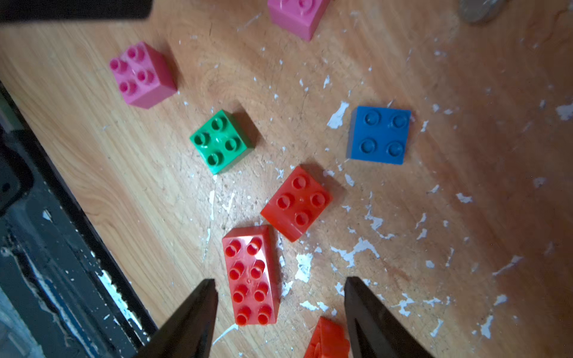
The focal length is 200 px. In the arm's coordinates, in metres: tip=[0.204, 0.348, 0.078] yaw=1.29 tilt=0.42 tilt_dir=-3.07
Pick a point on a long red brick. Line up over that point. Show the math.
Long red brick: at (251, 276)
Going straight down, the gripper lands at: (292, 243)
Offset right in the picture ≈ -0.028 m
Offset up in the picture ≈ -0.021 m
Picture right, in the arm's axes = (cos(yaw), sin(yaw)) = (cos(1.29), sin(1.29)) = (0.277, 0.961)
Picture up, in the arm's axes = (-sin(yaw), cos(yaw)) = (-0.961, 0.277)
Move = offset right * picture right + offset up * picture up = -0.028 * (0.277, 0.961) + (-0.021) * (-0.961, 0.277) = (0.012, -0.033) m
Goal = tip + move = (0.204, 0.348) + (0.012, -0.033) = (0.216, 0.315) m
Length of the move = sqrt(0.012^2 + (-0.033)^2) = 0.035 m
Lined up already (within 0.02 m)? 0.035 >= 0.02, so no
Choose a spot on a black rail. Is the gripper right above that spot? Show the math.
Black rail: at (62, 248)
Going straight down, the gripper lands at: (292, 243)
Offset right in the picture ≈ -0.226 m
Offset up in the picture ≈ -0.027 m
Picture right, in the arm's axes = (cos(yaw), sin(yaw)) = (cos(1.29), sin(1.29)) = (0.277, 0.961)
Picture up, in the arm's axes = (-sin(yaw), cos(yaw)) = (-0.961, 0.277)
Move = offset right * picture right + offset up * picture up = -0.226 * (0.277, 0.961) + (-0.027) * (-0.961, 0.277) = (-0.037, -0.225) m
Goal = tip + move = (0.204, 0.348) + (-0.037, -0.225) = (0.167, 0.123) m
Length of the move = sqrt((-0.037)^2 + (-0.225)^2) = 0.228 m
Lined up (within 0.02 m)? 0.228 >= 0.02, so no
